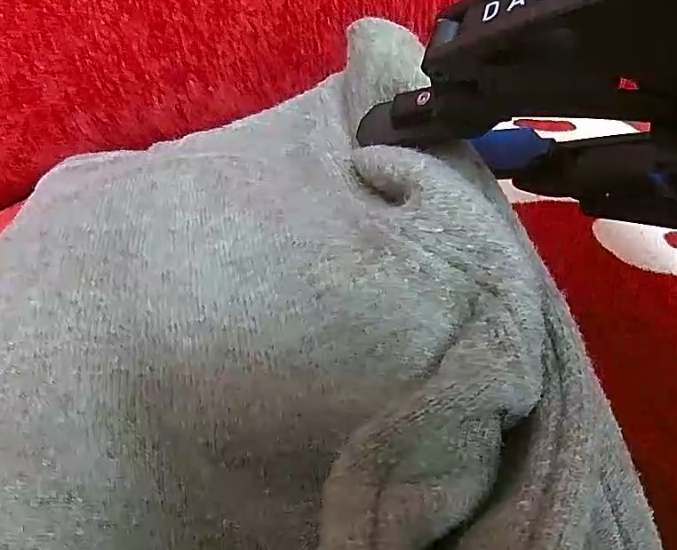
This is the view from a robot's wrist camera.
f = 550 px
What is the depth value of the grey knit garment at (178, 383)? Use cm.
Somewhere near 13.2 centimeters.
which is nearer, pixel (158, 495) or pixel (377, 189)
Pixel (158, 495) is closer to the camera.
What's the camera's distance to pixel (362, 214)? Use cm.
14.9 centimeters, roughly.
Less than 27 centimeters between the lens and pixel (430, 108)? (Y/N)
Y
